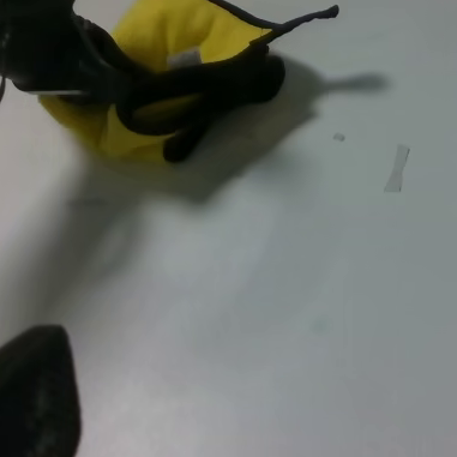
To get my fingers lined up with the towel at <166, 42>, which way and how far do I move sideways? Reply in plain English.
About 10.1 cm left, I think.
